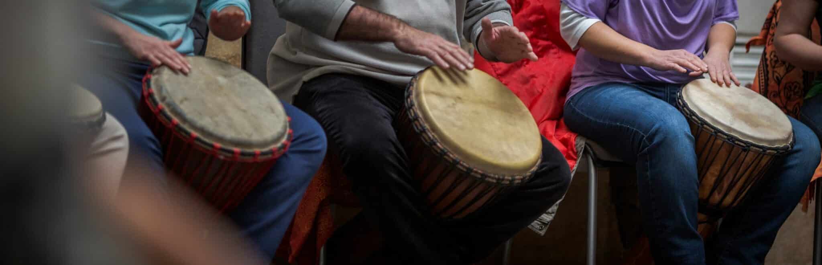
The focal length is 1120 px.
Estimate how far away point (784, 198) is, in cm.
301.2
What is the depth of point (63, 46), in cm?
121.6
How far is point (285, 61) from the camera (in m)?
2.88
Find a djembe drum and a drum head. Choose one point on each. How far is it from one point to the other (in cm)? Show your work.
Djembe drum: at (215, 127), depth ≈ 218.8 cm
Drum head: at (221, 104), depth ≈ 225.7 cm
Difference in the image plane ≈ 4.7 cm
Depth difference = 225.7 - 218.8 = 6.9 cm
Distance = sqrt(difference in the image plane^2 + depth difference^2) = sqrt(4.7^2 + 6.9^2) = 8.3 cm
